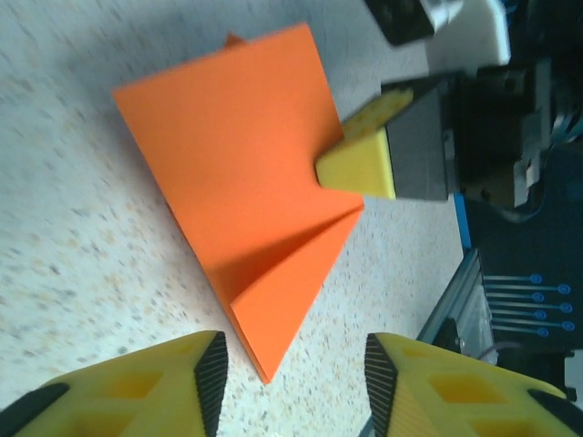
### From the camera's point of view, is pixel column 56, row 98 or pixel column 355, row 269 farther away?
pixel column 355, row 269

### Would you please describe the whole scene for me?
An orange sheet with a diagonal fold lies on a light speckled surface, and a yellow and dark grey gripper-like device reaches in over it from the right. Two yellow fingers with dark ridged tips are visible along the bottom edge. The right side of the photo is dark, with some blue strips and rounded blue shapes.

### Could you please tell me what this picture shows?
It shows a folded orange sheet, which looks like paper, on a pale speckled surface, with yellow-tipped robot grippers around it.

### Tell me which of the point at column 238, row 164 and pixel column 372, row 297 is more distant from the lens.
pixel column 372, row 297

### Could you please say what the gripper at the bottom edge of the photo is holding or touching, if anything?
It doesn't appear to be holding anything, as its two yellow fingers are open with a gap between them.

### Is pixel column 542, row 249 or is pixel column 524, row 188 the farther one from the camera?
pixel column 542, row 249

